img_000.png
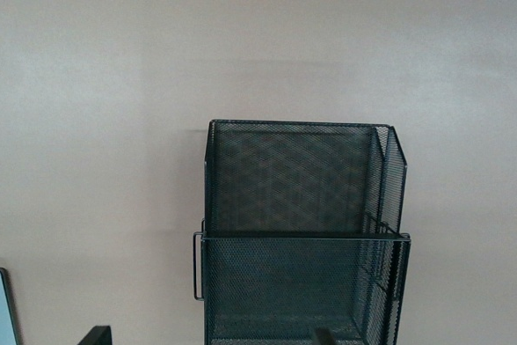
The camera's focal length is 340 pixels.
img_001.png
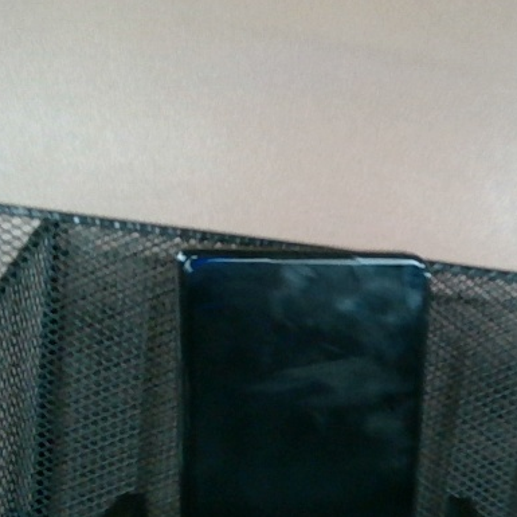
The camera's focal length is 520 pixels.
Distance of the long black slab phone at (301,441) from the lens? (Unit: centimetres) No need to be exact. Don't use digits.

thirteen centimetres

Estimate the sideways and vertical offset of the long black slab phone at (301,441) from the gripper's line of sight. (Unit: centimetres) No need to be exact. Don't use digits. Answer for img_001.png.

right zero centimetres, up three centimetres

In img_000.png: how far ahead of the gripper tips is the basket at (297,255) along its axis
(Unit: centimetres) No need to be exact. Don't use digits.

thirty-nine centimetres

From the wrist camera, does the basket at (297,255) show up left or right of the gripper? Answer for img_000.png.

right

